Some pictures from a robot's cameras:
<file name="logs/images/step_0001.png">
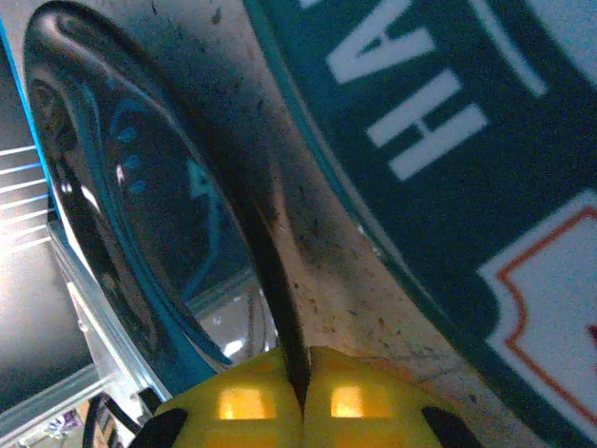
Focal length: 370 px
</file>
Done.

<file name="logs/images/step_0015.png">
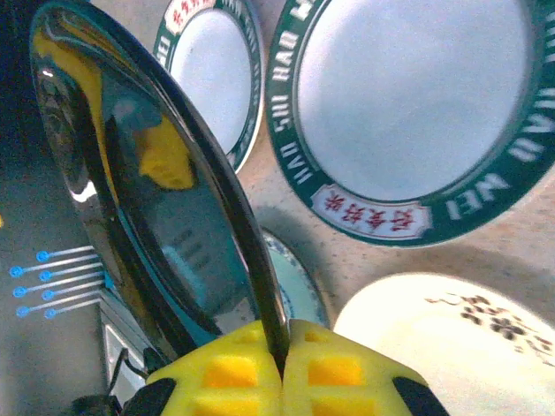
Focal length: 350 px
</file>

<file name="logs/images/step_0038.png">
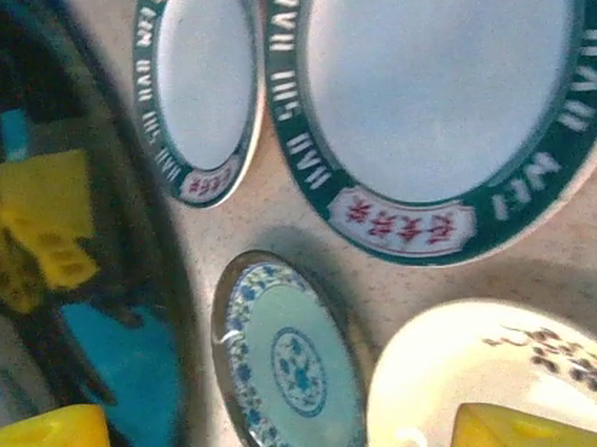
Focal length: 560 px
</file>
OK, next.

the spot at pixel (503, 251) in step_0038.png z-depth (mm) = 216
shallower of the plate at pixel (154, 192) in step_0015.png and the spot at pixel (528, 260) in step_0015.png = plate at pixel (154, 192) in step_0015.png
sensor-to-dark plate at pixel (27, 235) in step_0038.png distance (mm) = 153
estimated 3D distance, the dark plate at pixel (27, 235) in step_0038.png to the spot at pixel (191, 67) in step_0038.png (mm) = 256
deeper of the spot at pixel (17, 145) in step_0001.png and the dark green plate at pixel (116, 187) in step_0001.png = spot at pixel (17, 145) in step_0001.png
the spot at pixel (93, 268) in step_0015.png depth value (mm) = 655
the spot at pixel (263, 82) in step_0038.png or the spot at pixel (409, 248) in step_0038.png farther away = spot at pixel (263, 82) in step_0038.png
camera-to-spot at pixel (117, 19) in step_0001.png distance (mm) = 115
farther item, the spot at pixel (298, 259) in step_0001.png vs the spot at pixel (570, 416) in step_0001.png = spot at pixel (298, 259) in step_0001.png
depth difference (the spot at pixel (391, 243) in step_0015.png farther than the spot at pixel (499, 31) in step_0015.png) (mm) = 36
